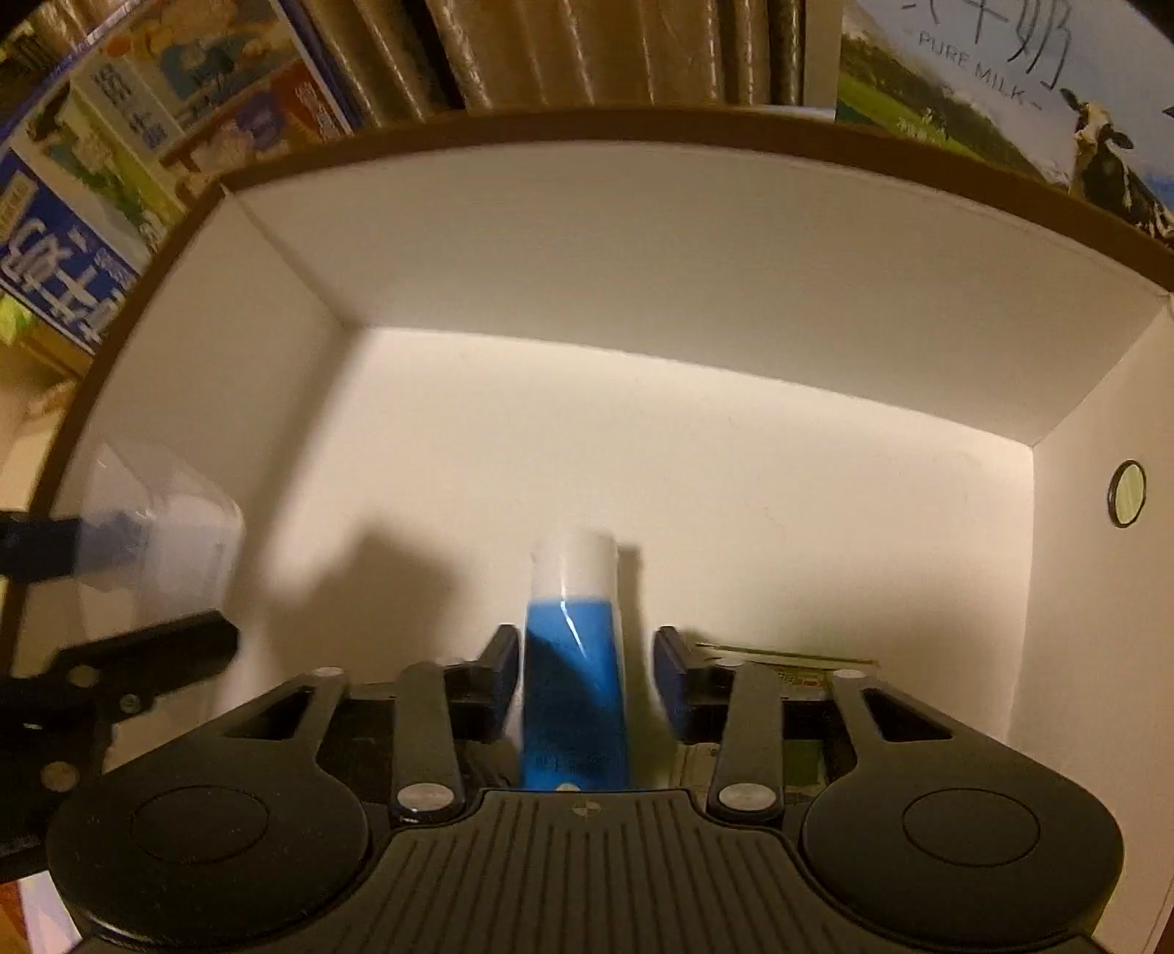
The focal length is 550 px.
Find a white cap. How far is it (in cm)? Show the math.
Location: (577, 561)
Endpoints: (533, 563), (616, 566)
Span in pixels = √((616 − 533)² + (566 − 563)²) = 83 px
True span ≈ 2.3 cm
Distance = focal length × true span / span in pixels = 550 × 2.3 / 83 = 15.2 cm
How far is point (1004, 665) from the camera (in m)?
0.149
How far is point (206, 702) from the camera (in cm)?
20.3
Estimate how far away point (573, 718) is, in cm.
12.7
